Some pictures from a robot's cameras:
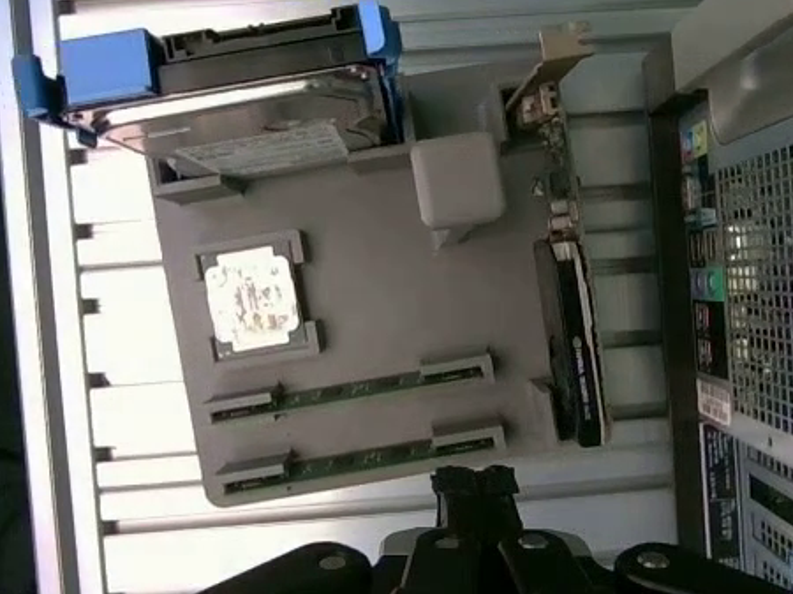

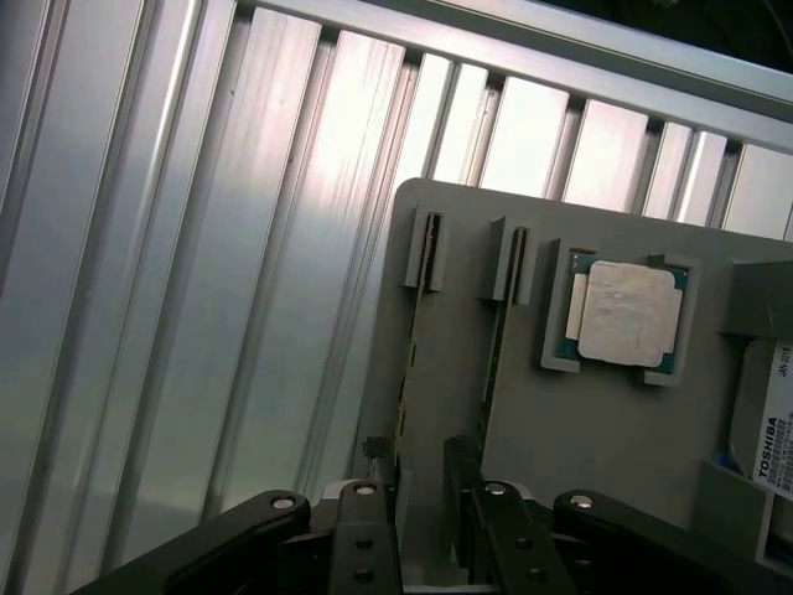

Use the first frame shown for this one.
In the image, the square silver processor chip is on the left.
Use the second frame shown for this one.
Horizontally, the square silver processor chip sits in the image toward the right.
